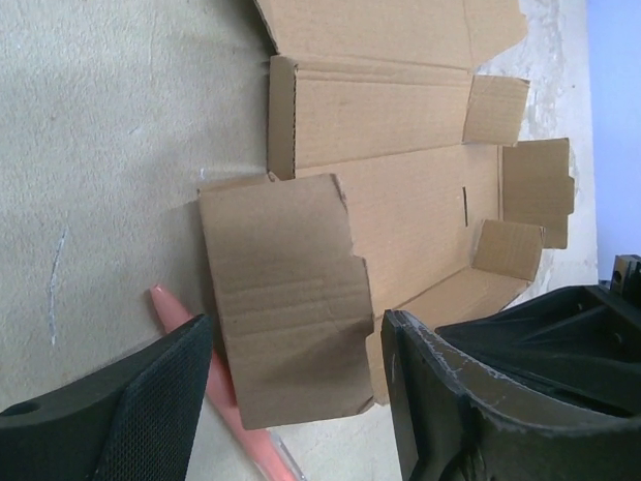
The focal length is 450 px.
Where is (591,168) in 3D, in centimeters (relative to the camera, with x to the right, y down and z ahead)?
(35.8, -9.5, 57.9)

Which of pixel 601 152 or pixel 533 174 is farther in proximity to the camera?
pixel 601 152

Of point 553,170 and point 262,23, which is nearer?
point 262,23

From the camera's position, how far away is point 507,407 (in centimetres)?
7.6

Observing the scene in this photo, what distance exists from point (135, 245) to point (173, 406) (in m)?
0.068

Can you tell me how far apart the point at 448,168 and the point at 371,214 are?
9.1 cm

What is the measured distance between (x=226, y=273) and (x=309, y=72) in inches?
4.18

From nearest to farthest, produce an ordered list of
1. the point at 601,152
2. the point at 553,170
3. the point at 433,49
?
the point at 433,49
the point at 553,170
the point at 601,152

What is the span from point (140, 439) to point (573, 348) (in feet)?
0.619

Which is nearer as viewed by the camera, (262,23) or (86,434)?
(86,434)

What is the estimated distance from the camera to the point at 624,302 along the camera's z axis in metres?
0.208

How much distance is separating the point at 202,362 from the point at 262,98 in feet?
0.379

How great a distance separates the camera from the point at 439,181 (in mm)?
301

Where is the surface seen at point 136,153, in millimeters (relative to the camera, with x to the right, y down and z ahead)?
(-64, -30, 157)

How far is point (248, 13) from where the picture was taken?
0.617ft

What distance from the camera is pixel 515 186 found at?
0.356m

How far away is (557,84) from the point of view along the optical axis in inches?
18.49

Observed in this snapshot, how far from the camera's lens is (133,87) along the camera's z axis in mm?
155

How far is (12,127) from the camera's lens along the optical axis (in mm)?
130

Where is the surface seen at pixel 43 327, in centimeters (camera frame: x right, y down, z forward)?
(-8.5, 2.7, 13.7)

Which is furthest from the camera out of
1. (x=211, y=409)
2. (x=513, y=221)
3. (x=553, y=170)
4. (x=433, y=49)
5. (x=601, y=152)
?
(x=601, y=152)

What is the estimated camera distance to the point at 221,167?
18.1cm

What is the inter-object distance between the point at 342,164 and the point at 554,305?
13.1 centimetres
